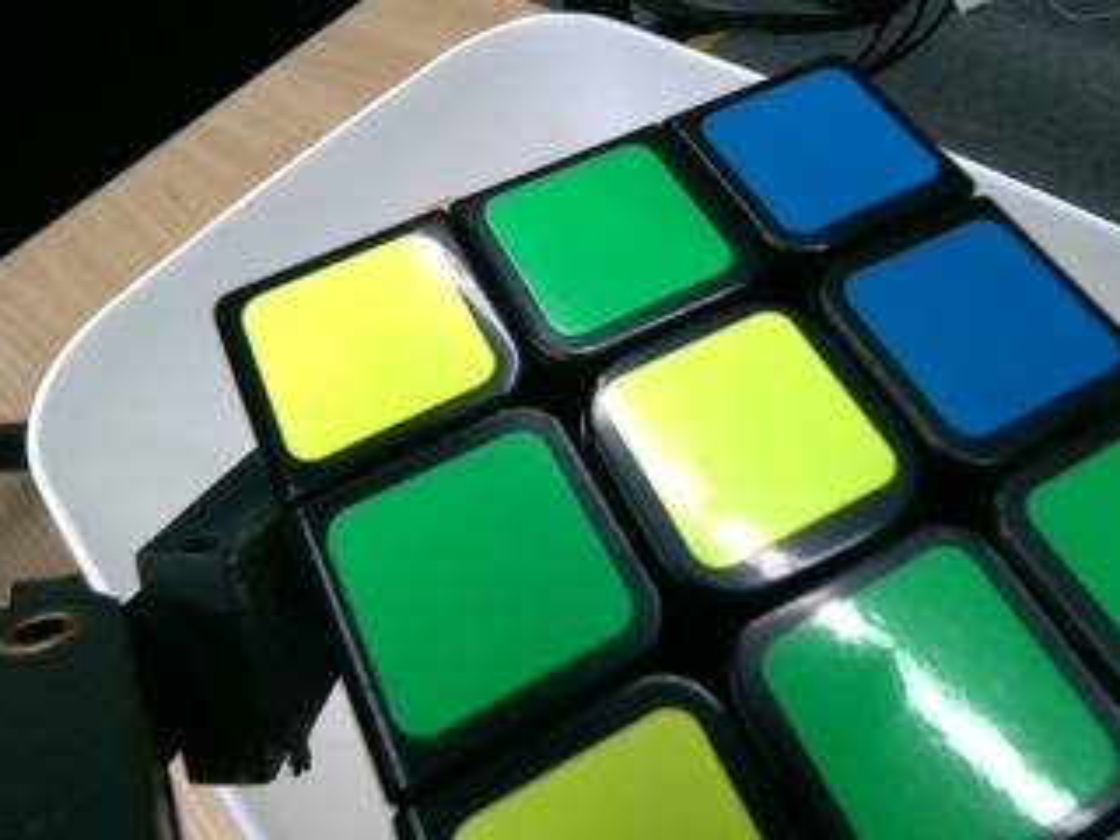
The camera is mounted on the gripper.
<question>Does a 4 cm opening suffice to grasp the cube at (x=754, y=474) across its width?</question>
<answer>Yes</answer>
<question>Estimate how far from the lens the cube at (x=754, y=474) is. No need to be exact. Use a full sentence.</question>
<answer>The camera is separated from the cube at (x=754, y=474) by 7 cm.</answer>
